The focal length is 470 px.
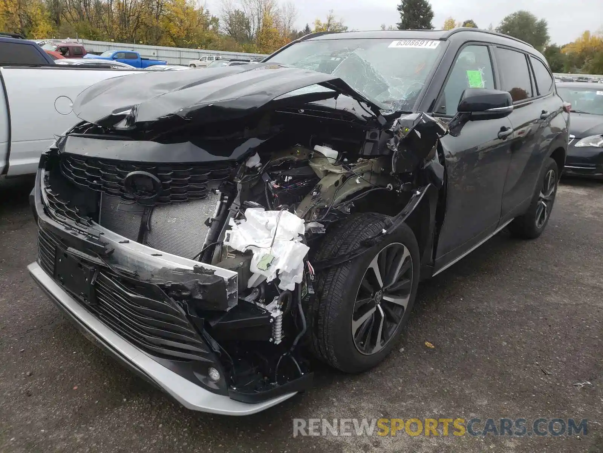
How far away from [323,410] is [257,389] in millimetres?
548

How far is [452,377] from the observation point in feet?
8.91

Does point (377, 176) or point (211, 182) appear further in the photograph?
point (377, 176)

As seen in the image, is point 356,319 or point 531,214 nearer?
point 356,319

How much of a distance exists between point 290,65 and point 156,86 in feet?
4.69

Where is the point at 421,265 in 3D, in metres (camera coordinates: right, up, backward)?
(0.77, -0.25, -3.01)

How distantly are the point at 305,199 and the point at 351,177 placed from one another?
0.30 meters

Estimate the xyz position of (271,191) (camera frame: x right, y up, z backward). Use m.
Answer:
(-0.15, 0.17, -2.33)

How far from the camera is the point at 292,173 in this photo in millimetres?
2418

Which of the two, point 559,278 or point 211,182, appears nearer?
point 211,182

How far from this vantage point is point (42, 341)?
2869 mm

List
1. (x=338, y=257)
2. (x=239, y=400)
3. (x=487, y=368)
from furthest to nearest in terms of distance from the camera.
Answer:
(x=487, y=368) > (x=338, y=257) > (x=239, y=400)

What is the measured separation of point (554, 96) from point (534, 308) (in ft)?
8.19

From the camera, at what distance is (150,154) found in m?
2.21

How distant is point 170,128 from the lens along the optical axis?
2.23 metres

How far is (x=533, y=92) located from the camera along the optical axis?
433 centimetres

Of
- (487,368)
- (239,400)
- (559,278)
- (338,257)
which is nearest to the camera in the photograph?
(239,400)

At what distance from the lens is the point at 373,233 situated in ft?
7.95

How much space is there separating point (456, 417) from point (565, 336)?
4.43 feet

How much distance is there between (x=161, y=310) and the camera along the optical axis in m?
1.95

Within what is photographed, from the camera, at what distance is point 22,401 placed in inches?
93.3

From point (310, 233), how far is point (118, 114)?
3.81ft

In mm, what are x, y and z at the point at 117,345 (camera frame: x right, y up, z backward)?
(-838, -542, -2133)
